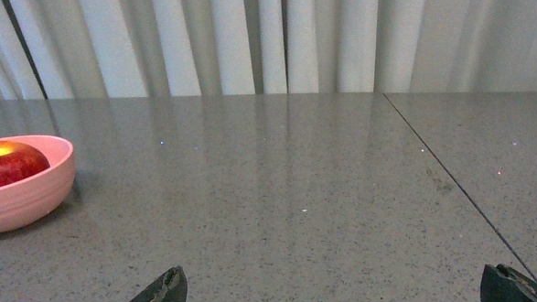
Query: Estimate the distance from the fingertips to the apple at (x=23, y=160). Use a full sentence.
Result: From the fingertips, the distance to the apple at (x=23, y=160) comes to 35.4 cm.
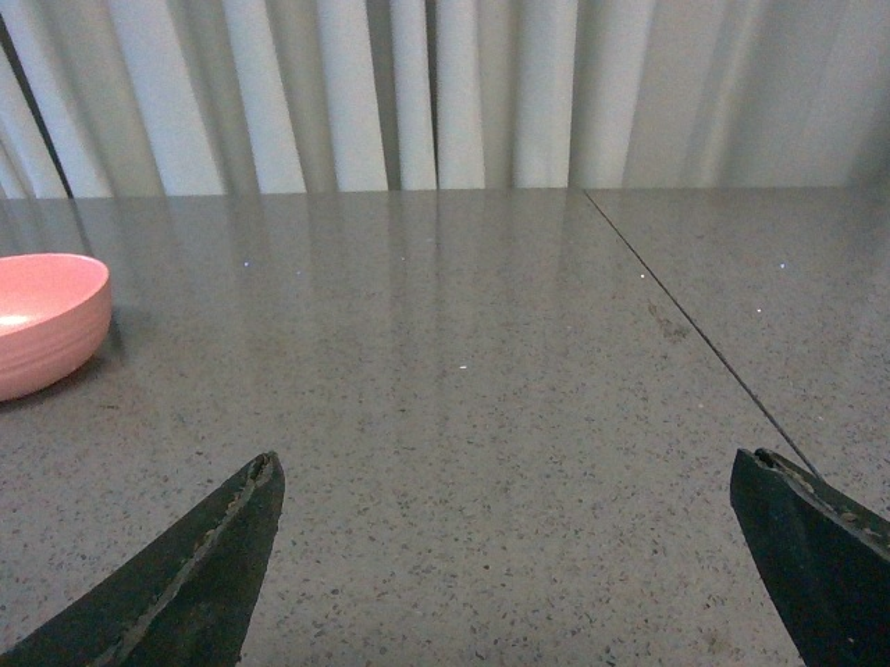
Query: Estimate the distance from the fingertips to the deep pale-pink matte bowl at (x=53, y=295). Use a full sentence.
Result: From the fingertips, the distance to the deep pale-pink matte bowl at (x=53, y=295) comes to 41.9 cm.
